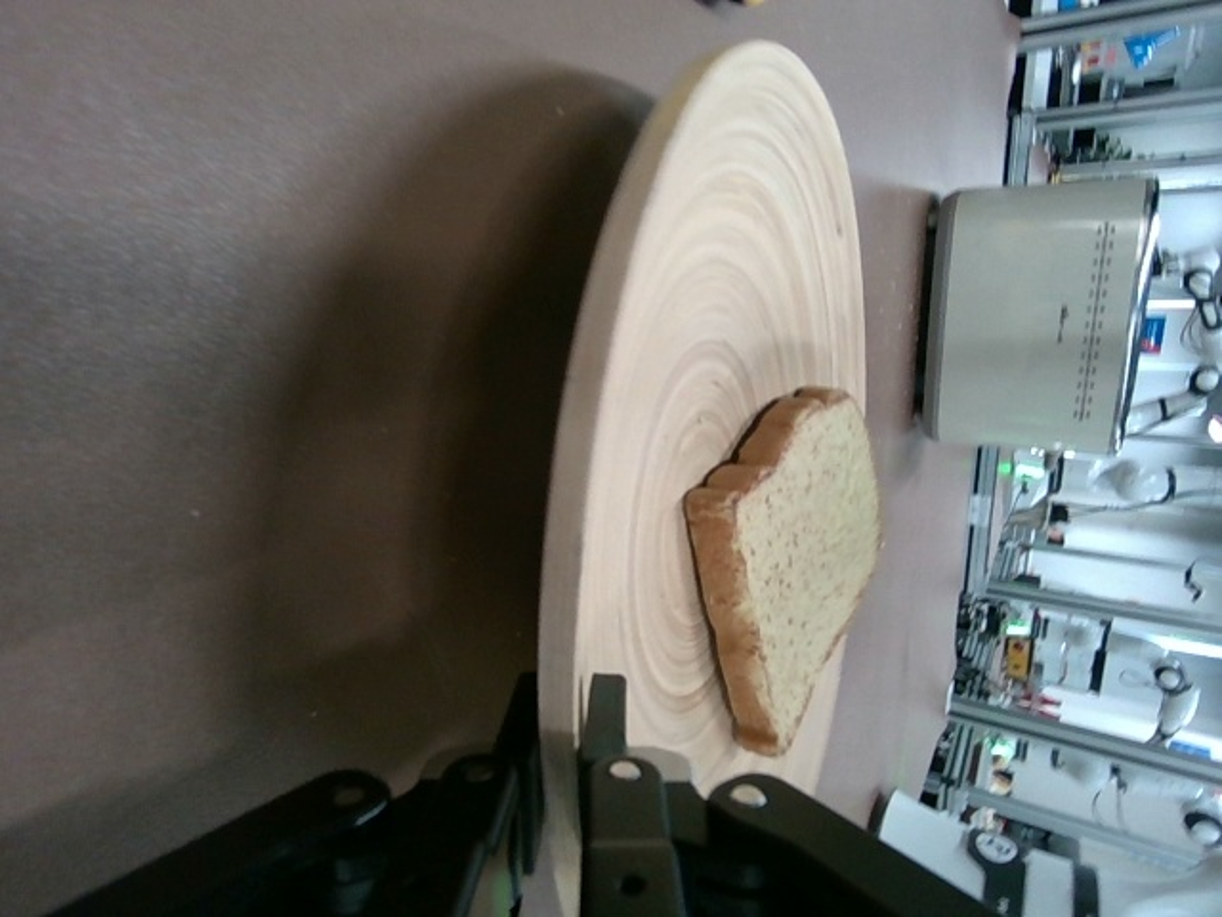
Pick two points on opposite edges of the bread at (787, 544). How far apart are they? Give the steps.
Real size ≈ 12.0 cm
Endpoints: (763, 409), (814, 689)
Size in the image = sqrt((814 - 763)^2 + (689 - 409)^2) = 285 px
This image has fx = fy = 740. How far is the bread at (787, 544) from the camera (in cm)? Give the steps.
Distance from the camera = focal length * real size / size in the image = 740 * 12.0 / 285 = 31.2 cm
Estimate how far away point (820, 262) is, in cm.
30.8
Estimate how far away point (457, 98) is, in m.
0.172
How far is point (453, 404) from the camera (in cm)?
18.0
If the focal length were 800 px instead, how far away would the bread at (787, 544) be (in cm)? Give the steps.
Distance from the camera = focal length * real size / size in the image = 800 * 12.0 / 285 = 33.7 cm
